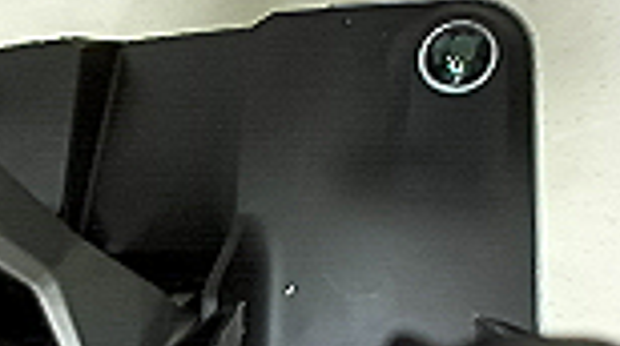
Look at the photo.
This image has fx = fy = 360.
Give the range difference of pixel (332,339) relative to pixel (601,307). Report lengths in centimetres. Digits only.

-21.1

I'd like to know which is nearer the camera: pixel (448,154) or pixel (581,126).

pixel (448,154)

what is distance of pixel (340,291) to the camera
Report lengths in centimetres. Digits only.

27.8

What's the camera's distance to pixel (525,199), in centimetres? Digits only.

25.8

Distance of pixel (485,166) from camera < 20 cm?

No.

